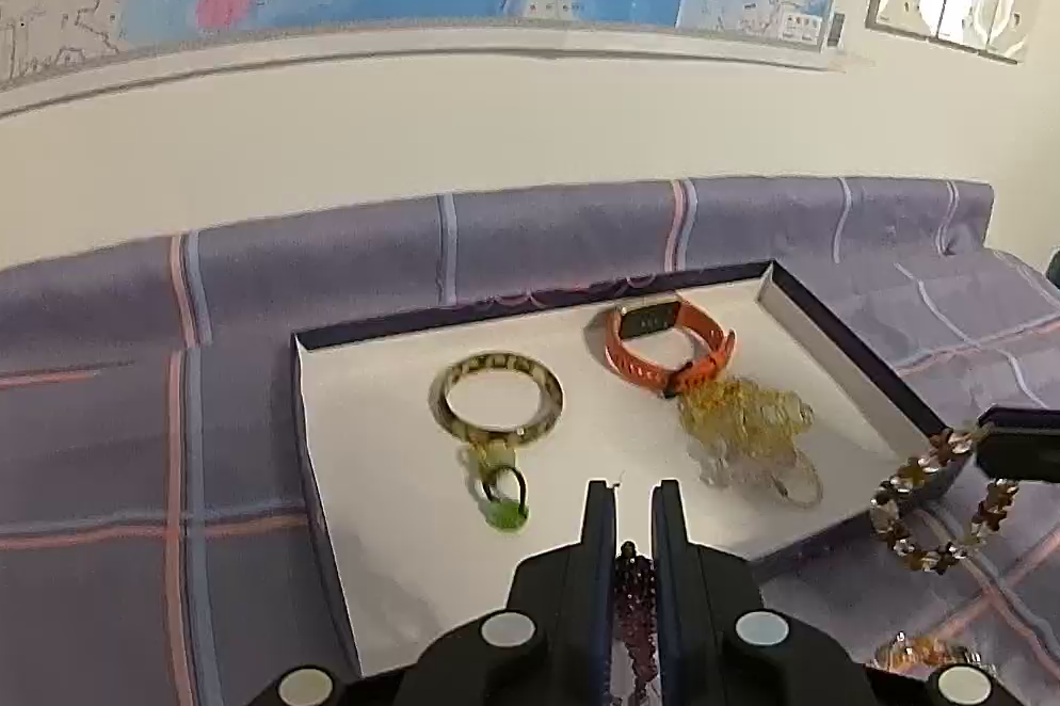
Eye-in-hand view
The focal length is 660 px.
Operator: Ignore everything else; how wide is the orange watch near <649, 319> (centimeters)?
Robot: approximately 6.8 cm
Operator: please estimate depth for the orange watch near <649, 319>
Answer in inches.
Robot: approximately 14.8 in
